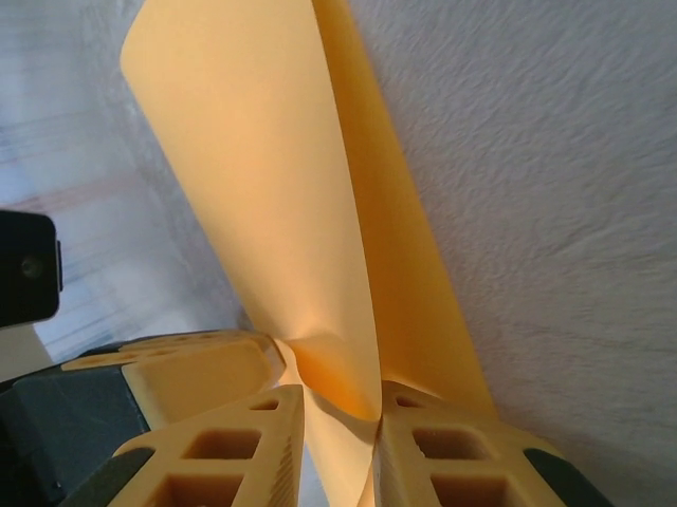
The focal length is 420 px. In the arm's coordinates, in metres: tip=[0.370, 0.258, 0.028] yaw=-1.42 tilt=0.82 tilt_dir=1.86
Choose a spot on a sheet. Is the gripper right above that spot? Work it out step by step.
Sheet: at (275, 180)
Where the gripper would land: (374, 373)
Error right in the picture ≈ -0.038 m
Error up in the picture ≈ 0.038 m
Picture right, in the arm's axes = (cos(yaw), sin(yaw)) = (cos(-1.42), sin(-1.42)) = (0.150, -0.989)
Picture up, in the arm's axes = (-sin(yaw), cos(yaw)) = (0.989, 0.150)
Move = error right · picture right + error up · picture up = -0.038 · (0.150, -0.989) + 0.038 · (0.989, 0.150) = (0.032, 0.043) m
New position = tip + move = (0.370, 0.258) + (0.032, 0.043) = (0.402, 0.301) m
Distance to move = √(0.032² + 0.043²) = 0.054 m
Lined up (within 0.02 m)? 0.054 ≥ 0.02, so no
